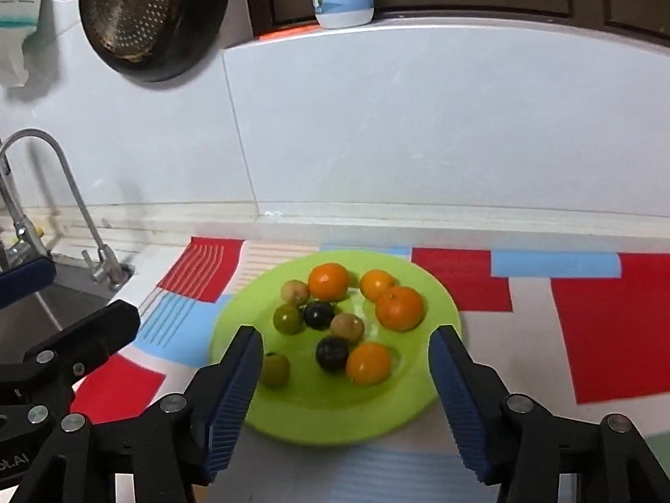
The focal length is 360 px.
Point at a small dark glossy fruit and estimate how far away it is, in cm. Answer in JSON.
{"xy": [332, 352], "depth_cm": 26.6}
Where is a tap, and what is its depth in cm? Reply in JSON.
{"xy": [110, 270], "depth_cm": 43.1}
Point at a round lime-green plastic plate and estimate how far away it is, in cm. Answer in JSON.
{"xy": [318, 407], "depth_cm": 25.0}
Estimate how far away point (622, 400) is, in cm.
20.6
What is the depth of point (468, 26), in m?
0.265
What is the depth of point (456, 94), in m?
0.303
